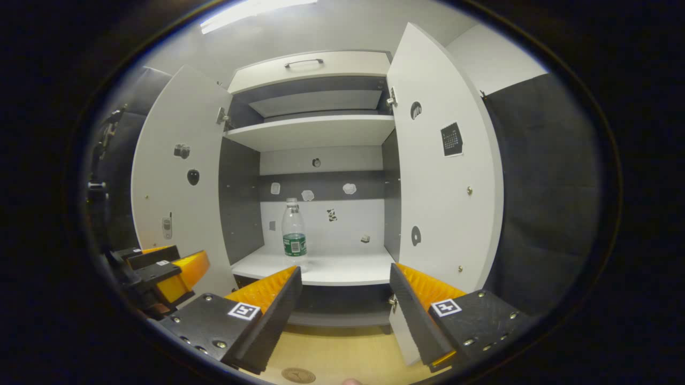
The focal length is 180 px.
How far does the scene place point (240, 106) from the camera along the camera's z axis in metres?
0.432

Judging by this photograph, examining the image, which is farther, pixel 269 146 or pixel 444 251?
pixel 269 146

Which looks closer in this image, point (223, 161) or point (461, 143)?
point (461, 143)

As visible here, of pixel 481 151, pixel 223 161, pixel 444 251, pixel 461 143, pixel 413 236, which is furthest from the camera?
pixel 223 161

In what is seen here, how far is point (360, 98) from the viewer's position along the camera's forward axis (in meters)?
0.551

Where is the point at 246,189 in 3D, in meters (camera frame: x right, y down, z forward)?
(-0.358, -0.034, 0.566)

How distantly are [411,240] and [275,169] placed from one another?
0.589 meters

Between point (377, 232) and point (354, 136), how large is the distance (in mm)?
431

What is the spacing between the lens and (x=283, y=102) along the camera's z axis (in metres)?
0.528

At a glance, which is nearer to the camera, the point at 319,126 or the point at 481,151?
the point at 481,151

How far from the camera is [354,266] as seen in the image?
487 mm

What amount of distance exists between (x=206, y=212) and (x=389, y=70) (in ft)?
2.131

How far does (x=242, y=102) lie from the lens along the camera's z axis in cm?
44.0

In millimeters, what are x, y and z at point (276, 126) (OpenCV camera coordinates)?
(-184, -222, 411)

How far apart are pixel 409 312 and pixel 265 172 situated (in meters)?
0.715

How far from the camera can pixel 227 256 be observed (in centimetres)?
39.7

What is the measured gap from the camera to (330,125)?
446mm

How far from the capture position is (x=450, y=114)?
0.158 m

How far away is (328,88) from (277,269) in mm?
678

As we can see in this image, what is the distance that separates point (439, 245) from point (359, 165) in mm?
501

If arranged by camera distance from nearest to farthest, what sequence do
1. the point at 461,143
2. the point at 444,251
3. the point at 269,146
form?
the point at 461,143
the point at 444,251
the point at 269,146

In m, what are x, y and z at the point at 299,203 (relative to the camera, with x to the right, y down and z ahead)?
(-0.172, 0.032, 0.669)

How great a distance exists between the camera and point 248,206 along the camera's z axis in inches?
22.49
